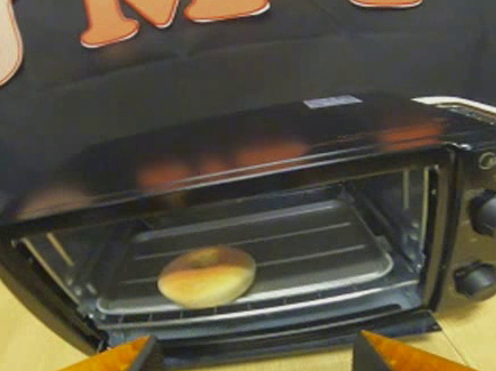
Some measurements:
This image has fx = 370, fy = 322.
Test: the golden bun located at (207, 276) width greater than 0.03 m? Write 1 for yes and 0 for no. 1
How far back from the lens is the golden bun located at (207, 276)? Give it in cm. About 26.7 cm.
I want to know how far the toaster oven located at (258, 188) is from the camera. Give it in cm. About 20.7 cm.
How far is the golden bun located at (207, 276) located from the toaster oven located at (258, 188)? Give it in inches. About 3.9 in.
